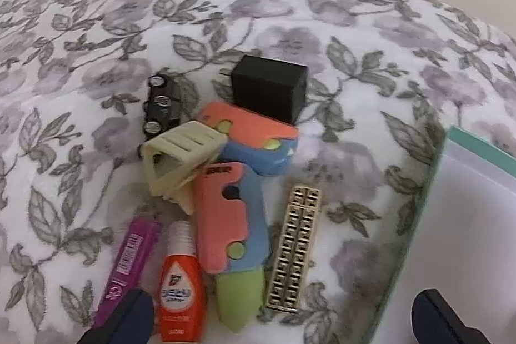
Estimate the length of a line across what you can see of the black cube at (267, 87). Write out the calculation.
Actual size ≈ 4.1 cm
Endpoints: (262, 114), (274, 59)
Size in pixels = √((274 - 262)² + (114 - 59)²) = 56 px
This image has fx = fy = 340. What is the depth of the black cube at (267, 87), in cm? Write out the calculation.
Depth = focal length × actual size / size in pixels = 340 × 4.1 / 56 = 24.9 cm
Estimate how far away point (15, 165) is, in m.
0.23
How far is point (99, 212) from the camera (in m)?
0.22
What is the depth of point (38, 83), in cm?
27.6
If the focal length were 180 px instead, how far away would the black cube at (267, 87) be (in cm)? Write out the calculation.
Depth = focal length × actual size / size in pixels = 180 × 4.1 / 56 = 13.2 cm
